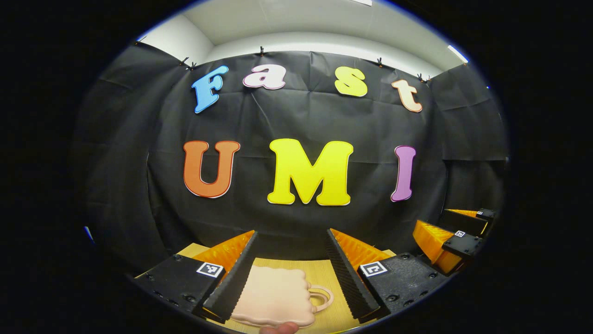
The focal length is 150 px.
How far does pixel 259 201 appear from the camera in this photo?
506mm

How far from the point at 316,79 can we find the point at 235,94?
376 mm

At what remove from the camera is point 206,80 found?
0.529 m

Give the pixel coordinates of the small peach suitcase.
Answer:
[275, 297]

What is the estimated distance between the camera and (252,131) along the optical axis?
0.527 metres

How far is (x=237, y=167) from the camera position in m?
0.512

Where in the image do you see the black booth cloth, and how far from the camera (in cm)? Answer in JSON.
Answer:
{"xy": [296, 120], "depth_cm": 54.0}

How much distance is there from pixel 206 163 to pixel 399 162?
83.3cm

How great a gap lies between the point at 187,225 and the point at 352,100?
38.47 inches

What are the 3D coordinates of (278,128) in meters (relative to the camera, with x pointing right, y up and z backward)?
(-0.068, 0.172, -0.534)

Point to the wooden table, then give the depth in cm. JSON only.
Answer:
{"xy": [324, 271], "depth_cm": 43.4}

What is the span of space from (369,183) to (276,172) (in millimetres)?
368

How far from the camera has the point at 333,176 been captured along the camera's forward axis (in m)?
0.531

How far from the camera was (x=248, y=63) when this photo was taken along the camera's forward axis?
552 millimetres

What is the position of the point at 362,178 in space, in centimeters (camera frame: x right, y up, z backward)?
(26.0, -4.7, -53.8)

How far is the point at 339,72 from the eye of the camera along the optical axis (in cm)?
57.4

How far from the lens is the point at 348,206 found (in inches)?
20.69
